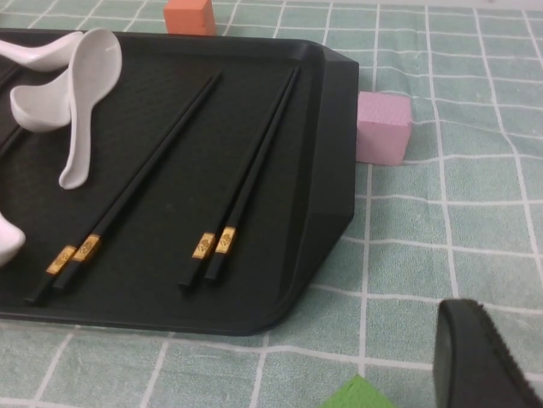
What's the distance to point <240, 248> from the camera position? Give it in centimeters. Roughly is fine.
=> 32 centimeters or so.
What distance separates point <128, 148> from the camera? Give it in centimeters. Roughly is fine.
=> Roughly 40 centimeters from the viewpoint.
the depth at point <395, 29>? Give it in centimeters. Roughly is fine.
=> That's 55 centimeters.
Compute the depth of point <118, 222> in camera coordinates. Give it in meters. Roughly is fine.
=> About 0.34 meters.
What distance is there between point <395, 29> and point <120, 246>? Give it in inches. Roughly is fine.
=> Approximately 14 inches.
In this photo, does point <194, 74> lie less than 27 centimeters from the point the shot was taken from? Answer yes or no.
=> No.
